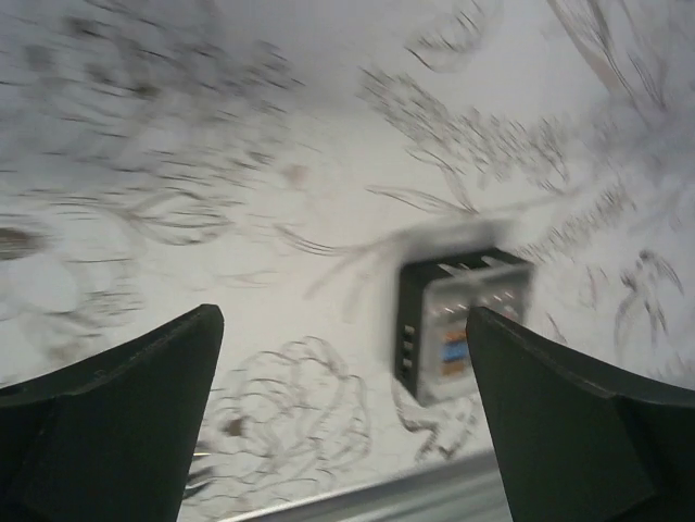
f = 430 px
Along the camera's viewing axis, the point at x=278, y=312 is 24.4 centimeters out.
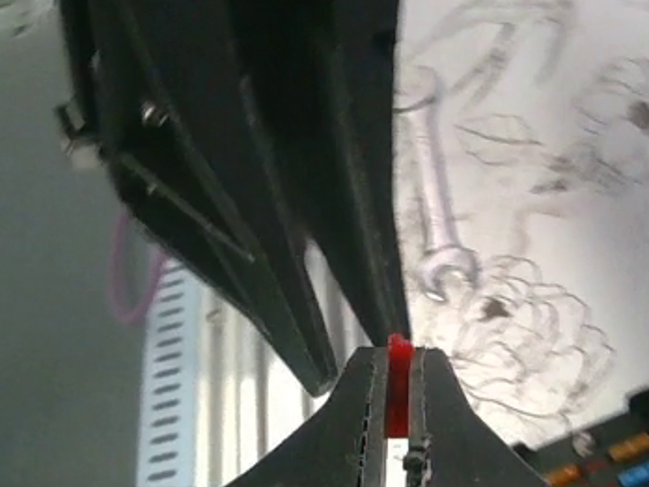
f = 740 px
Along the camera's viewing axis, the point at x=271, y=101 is 20.2 centimeters out.
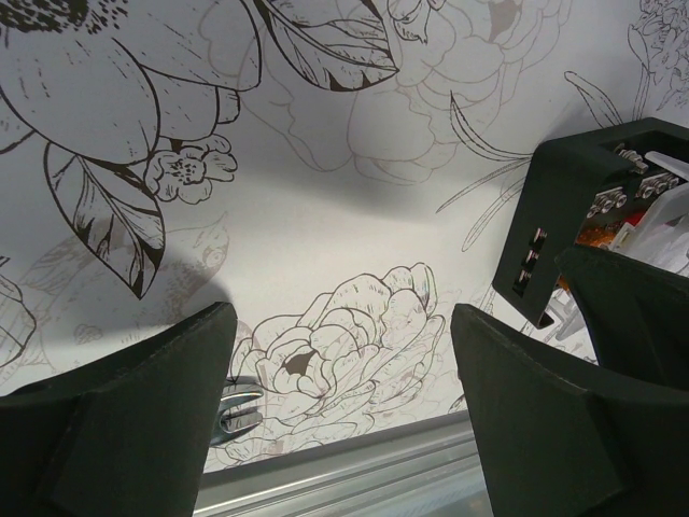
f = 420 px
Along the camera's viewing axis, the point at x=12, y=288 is 11.3 centimeters out.
